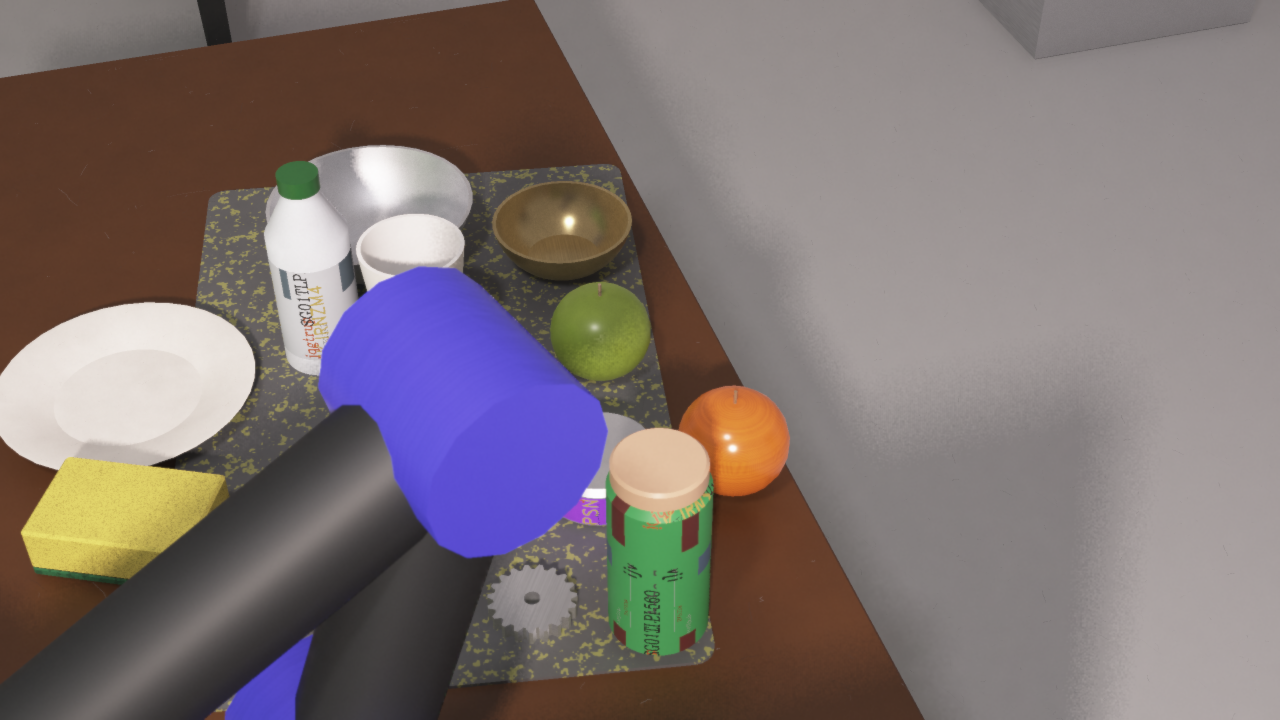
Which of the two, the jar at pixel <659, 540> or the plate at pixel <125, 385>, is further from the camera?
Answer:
plate
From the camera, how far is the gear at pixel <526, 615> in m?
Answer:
1.08
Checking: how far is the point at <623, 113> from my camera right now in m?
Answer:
2.92
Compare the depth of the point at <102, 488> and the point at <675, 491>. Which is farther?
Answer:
point at <102, 488>
